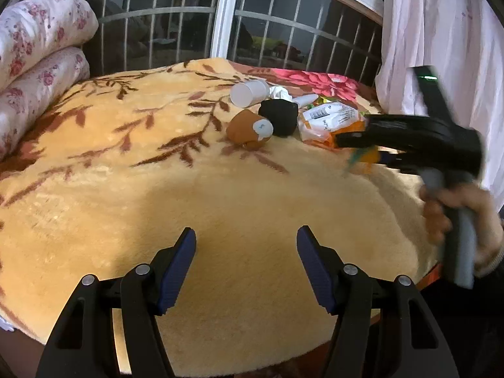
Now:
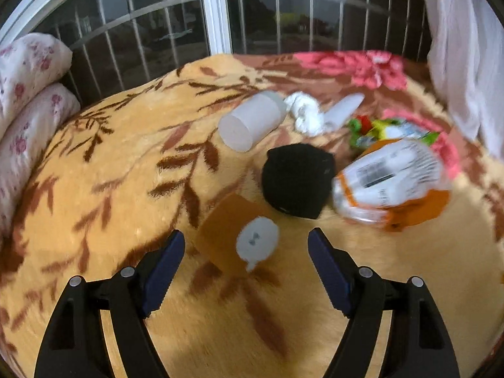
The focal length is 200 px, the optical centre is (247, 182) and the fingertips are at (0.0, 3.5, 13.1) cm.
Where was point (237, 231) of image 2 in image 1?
[253, 121]
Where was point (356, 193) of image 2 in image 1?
[310, 122]
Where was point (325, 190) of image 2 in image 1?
[293, 121]
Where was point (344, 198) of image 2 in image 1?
[303, 126]
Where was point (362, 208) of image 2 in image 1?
[314, 130]
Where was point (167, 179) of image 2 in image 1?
[198, 110]
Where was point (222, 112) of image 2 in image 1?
[225, 91]
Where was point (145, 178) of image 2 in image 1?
[182, 108]
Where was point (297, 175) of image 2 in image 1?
[279, 112]
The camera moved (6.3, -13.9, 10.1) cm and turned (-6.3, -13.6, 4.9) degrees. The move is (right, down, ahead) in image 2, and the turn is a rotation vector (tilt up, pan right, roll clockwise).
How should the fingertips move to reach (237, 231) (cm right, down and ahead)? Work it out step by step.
Match in image 1: (253, 121)
Lens distortion: small
Corrected for the turn = (253, 121) rotated by (6.3, 13.6, -4.9) degrees = (296, 91)
Parallax in y = 91 - 231 = -140 px
Pixels from centre = 91 - 182 = -91 px
Depth = (focal length × move down - pixels from centre × move ahead) / parallax = (200 × (-13.9) - (-91) × 10.1) / (-140) = (-2780 - (-919.1)) / (-140) = -1860.9 / (-140) = 13.3 cm
Right of the camera ≈ -0.6 cm
Down from the camera ≈ 3.4 cm
Offset = (right, down, depth) - fingertips = (-0.6, 3.4, 13.3) - (0.0, 3.5, 13.1) = (-0.6, -0.1, 0.2) cm
If I closed now, would that point be between the fingertips? yes
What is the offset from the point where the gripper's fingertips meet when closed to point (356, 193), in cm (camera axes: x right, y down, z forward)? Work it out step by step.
Match in image 1: (310, 122)
Lens distortion: too large to triangulate
Depth ≈ 14.0 cm
Right of the camera ≈ 8.6 cm
Down from the camera ≈ 0.9 cm
Offset = (right, down, depth) - fingertips = (8.6, 0.9, 14.0) - (0.0, 3.5, 13.1) = (8.6, -2.6, 0.9) cm
If I closed now, would that point be between the fingertips? no
